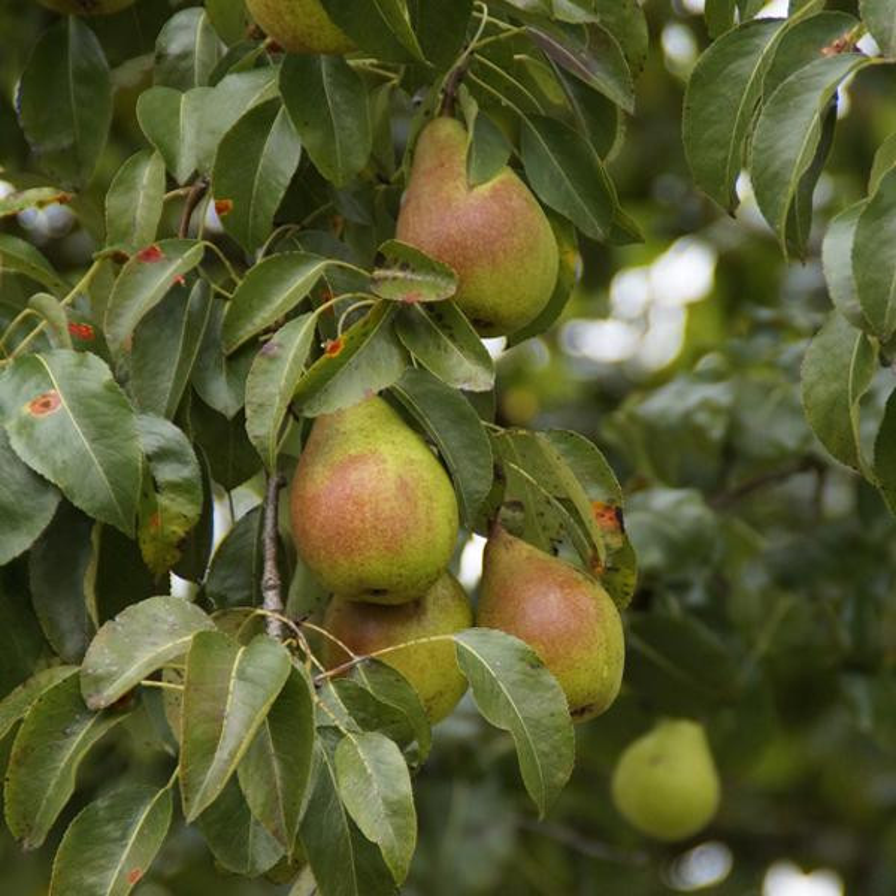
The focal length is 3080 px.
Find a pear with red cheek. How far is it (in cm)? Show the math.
Position in the image: (480, 232)
Opposite edges: (420, 135), (532, 320)
Span in pixels = √((532 - 420)² + (320 - 135)²) = 216 px
Real span ≈ 9.3 cm
Distance = focal length · real span / span in pixels = 3080 · 9.3 / 216 = 132.6 cm
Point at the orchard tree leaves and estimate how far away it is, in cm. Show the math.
Position in the image: (521, 708)
Opposite edges: (480, 629), (562, 789)
Span in pixels = √((562 - 480)² + (789 - 629)²) = 180 px
Real span ≈ 7.2 cm
Distance = focal length · real span / span in pixels = 3080 · 7.2 / 180 = 123.2 cm
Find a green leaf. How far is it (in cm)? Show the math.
Position in the image: (795, 138)
Opposite edges: (766, 220), (823, 57)
Span in pixels = √((823 - 766)² + (220 - 57)²) = 173 px
Real span ≈ 7.1 cm
Distance = focal length · real span / span in pixels = 3080 · 7.1 / 173 = 126.4 cm
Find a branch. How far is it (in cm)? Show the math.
Position in the image: (271, 560)
Opposite edges: (271, 475), (272, 636)
Span in pixels = √((272 - 271)² + (636 - 475)²) = 161 px
Real span ≈ 6.6 cm
Distance = focal length · real span / span in pixels = 3080 · 6.6 / 161 = 126.3 cm
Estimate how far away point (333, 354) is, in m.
1.263
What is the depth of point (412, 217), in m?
1.340
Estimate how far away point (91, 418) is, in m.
1.248
